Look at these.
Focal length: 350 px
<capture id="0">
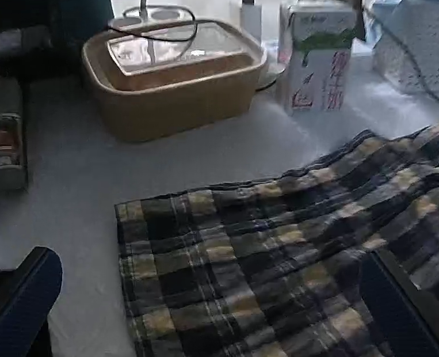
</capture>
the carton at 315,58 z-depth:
29.8 cm.
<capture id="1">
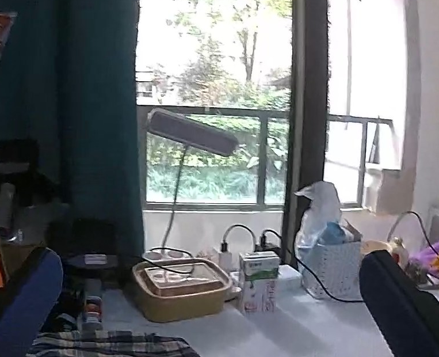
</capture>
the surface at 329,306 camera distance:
62.1 cm.
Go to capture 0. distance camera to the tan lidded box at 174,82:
27.9 cm.
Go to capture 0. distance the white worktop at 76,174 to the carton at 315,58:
23.2 cm.
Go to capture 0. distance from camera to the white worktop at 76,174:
27.8 cm.
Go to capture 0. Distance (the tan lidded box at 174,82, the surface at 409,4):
26.1 cm.
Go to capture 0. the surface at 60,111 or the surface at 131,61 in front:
The surface at 131,61.
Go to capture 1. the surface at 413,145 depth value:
227.6 cm.
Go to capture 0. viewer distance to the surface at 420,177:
24.2 cm.
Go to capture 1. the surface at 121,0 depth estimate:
50.2 cm.
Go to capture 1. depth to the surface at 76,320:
48.4 cm.
